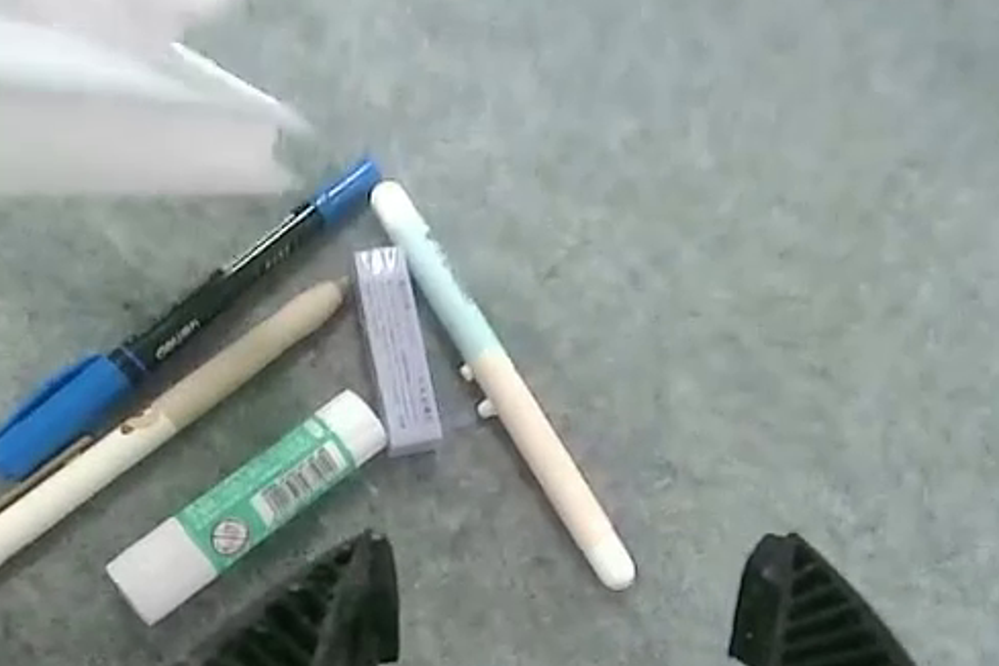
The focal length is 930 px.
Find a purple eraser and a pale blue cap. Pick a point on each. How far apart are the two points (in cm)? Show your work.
Purple eraser: at (399, 352), depth ≈ 27.1 cm
Pale blue cap: at (440, 278), depth ≈ 28.0 cm
Offset across the image ≈ 2.6 cm
Depth offset = 28.0 − 27.1 = 0.9 cm
Straight-line distance = √(offset across the image² + depth offset²) = √(2.6² + 0.9²) = 2.8 cm
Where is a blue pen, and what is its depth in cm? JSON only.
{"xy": [162, 352], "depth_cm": 26.4}
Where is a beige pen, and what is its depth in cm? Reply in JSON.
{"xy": [66, 491], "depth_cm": 24.6}
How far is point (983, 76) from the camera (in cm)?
36.2
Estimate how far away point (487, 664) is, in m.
0.267
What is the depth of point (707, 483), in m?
0.294
